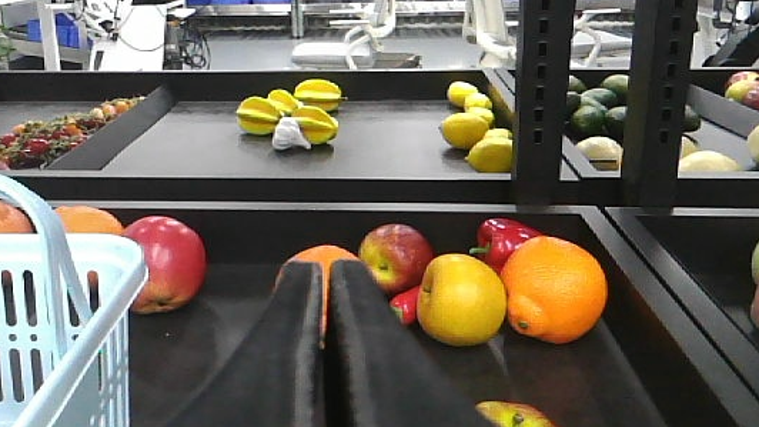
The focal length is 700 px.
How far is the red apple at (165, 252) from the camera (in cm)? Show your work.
True span ≈ 9.6 cm
Endpoints: (161, 216), (172, 309)
Span in pixels = √((172 - 161)² + (309 - 216)²) = 94 px
Distance = focal length · true span / span in pixels = 700 · 9.6 / 94 = 71.5 cm
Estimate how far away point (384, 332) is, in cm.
9.0
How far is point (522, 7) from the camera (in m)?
0.780
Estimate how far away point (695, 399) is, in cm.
51.1
